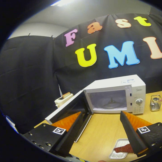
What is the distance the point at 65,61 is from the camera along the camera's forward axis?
3.602 feet

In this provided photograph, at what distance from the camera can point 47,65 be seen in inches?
42.26

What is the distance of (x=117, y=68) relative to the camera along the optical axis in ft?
2.344

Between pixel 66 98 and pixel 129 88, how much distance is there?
565 mm

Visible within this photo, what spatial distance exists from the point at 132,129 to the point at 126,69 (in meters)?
0.752

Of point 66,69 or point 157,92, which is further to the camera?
point 66,69

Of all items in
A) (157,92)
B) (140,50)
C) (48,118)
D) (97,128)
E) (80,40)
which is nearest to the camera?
(48,118)

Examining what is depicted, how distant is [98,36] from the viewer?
2.507 feet

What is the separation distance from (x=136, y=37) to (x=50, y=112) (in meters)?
1.578

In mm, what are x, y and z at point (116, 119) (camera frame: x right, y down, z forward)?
(213, 290, 377)

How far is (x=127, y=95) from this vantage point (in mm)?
360

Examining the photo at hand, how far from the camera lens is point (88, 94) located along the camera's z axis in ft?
1.679

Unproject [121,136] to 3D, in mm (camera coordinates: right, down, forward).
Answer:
(177, 329, 228)

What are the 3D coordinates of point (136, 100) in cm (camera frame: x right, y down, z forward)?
(29.5, 12.5, 30.7)

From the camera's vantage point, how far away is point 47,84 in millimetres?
1038

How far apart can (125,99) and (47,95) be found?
39.54 inches

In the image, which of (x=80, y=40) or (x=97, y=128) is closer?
(x=97, y=128)

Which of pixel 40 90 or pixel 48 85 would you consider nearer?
pixel 40 90

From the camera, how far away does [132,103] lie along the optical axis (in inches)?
13.77

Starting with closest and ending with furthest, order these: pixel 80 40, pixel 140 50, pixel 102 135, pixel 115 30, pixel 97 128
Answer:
pixel 102 135 → pixel 97 128 → pixel 140 50 → pixel 115 30 → pixel 80 40

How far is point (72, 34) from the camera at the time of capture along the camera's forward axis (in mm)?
985

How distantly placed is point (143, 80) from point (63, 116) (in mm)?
748

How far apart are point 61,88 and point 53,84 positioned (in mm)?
156
